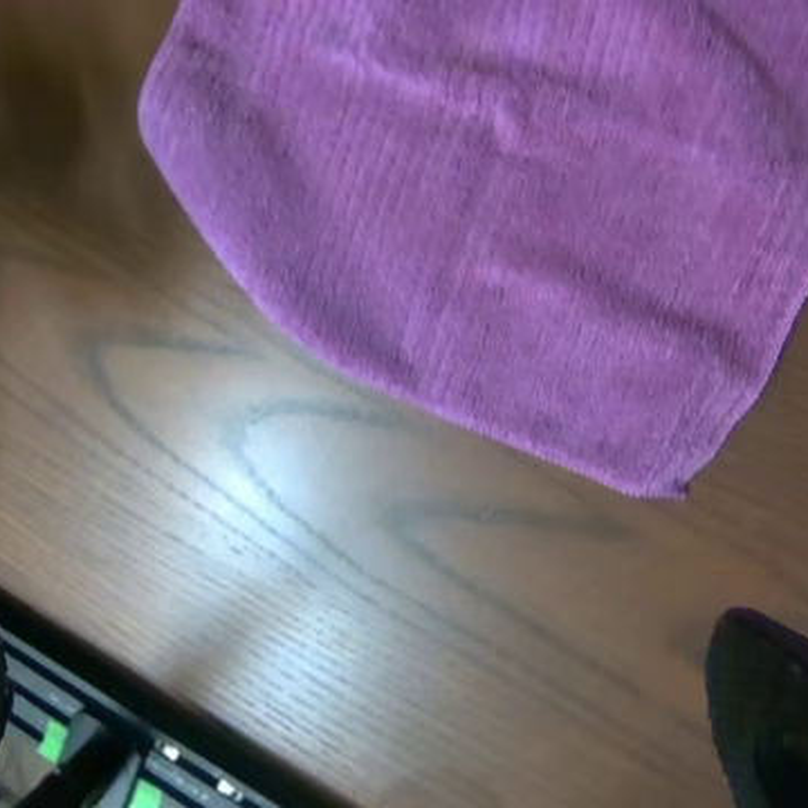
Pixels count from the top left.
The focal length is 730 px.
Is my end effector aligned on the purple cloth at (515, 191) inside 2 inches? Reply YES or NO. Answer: NO
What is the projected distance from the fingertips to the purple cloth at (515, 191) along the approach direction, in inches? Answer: I'd say 10.1 inches.
